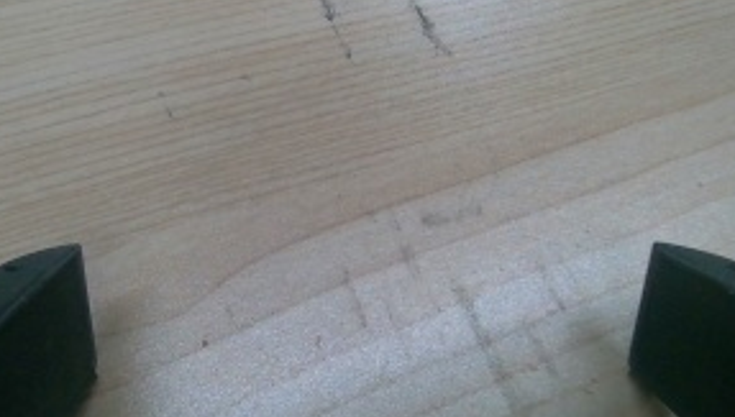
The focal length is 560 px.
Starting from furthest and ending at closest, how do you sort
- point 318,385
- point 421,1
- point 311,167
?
1. point 421,1
2. point 311,167
3. point 318,385

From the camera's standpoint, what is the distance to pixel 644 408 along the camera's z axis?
0.098 metres

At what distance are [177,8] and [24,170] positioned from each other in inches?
2.11

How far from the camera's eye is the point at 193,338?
0.312 ft

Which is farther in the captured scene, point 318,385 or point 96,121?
point 96,121

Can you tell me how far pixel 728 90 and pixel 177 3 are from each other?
0.422 ft

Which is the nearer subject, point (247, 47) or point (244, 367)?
point (244, 367)

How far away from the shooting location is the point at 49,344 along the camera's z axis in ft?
0.223

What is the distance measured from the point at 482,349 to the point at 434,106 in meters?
0.054

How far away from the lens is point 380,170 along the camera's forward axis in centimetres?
11.6

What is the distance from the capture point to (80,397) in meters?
0.080

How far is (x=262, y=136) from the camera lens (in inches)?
4.60

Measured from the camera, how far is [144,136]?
114 mm

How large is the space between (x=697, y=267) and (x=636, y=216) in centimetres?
3.8

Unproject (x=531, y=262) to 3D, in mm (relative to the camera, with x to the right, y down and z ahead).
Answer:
(31, 10, 109)

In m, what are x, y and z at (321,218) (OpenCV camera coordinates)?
(-0.009, 0.002, 0.109)

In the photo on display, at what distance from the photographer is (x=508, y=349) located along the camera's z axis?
0.329 ft

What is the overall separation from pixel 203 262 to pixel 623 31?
0.112 meters

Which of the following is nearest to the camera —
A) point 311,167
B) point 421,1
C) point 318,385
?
point 318,385

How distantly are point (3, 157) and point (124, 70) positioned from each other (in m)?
0.032

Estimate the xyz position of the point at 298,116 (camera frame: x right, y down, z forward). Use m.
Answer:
(-0.015, -0.020, 0.120)

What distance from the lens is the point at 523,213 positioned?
114mm

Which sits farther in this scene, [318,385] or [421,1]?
[421,1]
